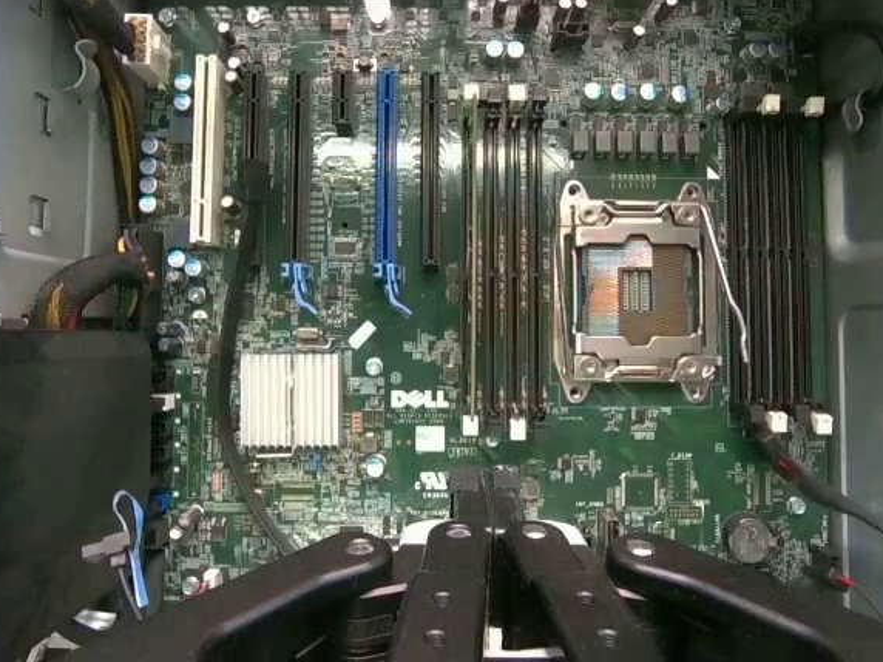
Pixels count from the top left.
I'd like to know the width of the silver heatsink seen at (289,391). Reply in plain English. Something like 1.8 inches.
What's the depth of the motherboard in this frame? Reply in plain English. Roughly 11.1 inches.
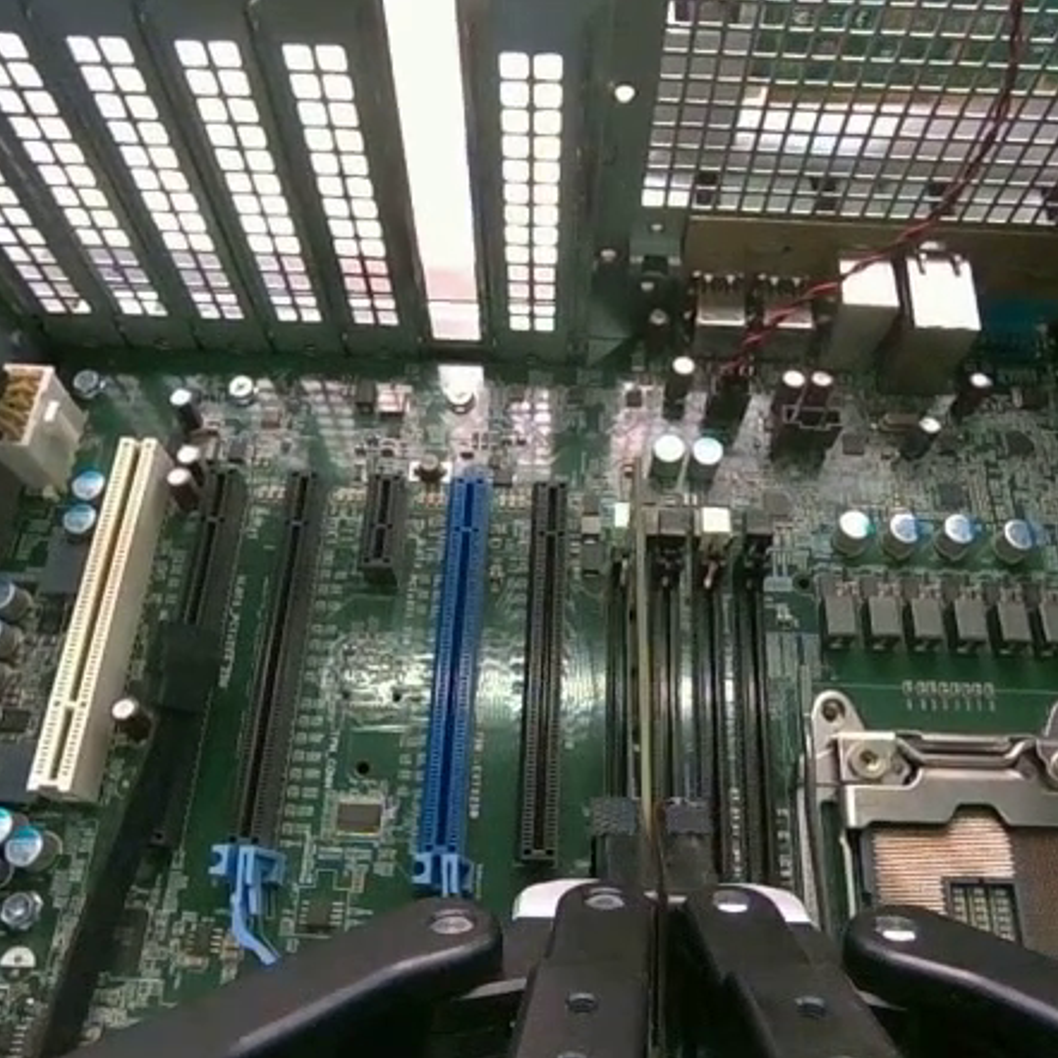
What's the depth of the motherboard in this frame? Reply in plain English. Roughly 9.1 inches.
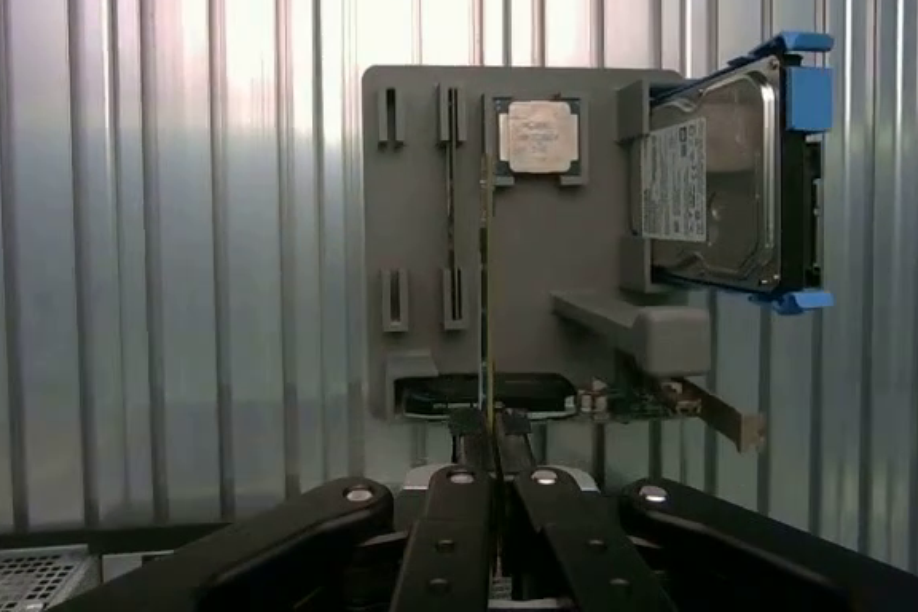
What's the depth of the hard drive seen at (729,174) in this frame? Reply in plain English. Roughly 11.4 inches.
